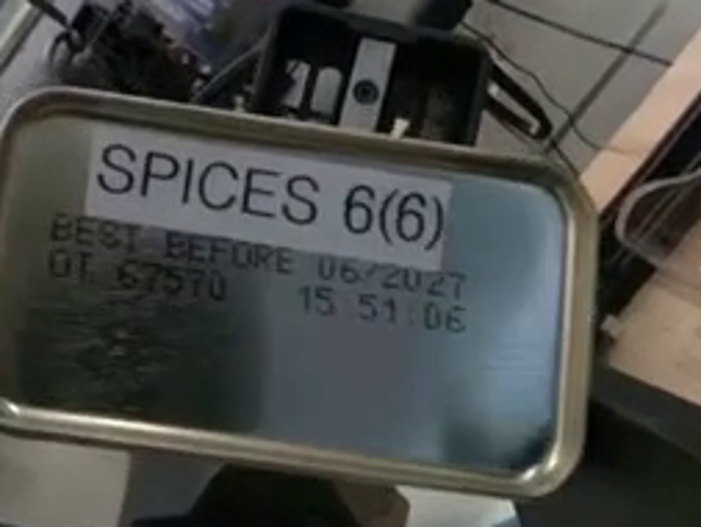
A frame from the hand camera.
measured depth of point (663, 287): 669 millimeters.
point (425, 472) distance from lens: 83 millimeters.
point (580, 56) camera distance: 3285 millimeters.
depth reading for point (630, 40): 3064 millimeters.
point (691, 478) vs point (635, 148) closest: Point (691, 478).
